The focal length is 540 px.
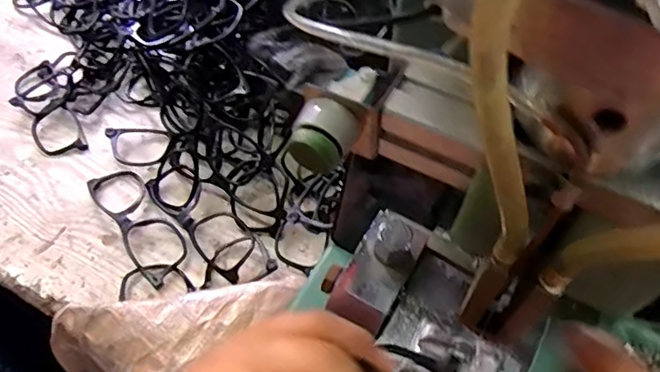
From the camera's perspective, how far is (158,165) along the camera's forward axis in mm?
557

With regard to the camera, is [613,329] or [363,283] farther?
[613,329]

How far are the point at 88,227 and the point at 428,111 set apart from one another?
1.416ft

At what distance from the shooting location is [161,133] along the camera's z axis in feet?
1.933

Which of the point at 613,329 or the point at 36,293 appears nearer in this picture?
the point at 613,329

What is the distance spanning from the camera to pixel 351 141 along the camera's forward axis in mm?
208

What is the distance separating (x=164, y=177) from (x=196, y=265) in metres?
0.100

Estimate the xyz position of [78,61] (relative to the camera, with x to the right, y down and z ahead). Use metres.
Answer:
(-0.283, -0.140, 0.611)

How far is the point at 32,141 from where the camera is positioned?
1.896 ft

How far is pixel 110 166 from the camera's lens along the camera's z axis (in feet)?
1.827

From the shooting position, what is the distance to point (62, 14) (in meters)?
0.661

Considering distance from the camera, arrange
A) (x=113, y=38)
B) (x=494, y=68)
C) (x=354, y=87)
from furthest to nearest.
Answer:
(x=113, y=38)
(x=354, y=87)
(x=494, y=68)

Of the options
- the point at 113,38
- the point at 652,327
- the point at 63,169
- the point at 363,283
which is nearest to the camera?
the point at 363,283

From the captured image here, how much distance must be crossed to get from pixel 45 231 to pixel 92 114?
144 millimetres

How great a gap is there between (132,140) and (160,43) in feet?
0.377

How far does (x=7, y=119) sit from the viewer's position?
591 millimetres

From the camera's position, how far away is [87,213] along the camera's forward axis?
532 millimetres

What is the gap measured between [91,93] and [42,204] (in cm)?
13.8

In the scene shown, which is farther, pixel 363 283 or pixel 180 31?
pixel 180 31

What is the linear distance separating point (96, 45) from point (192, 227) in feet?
0.914

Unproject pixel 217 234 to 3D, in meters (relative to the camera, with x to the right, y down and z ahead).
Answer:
(-0.107, 0.046, 0.517)

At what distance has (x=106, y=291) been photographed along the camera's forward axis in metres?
0.488

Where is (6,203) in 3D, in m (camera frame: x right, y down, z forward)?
(-0.322, 0.017, 0.540)
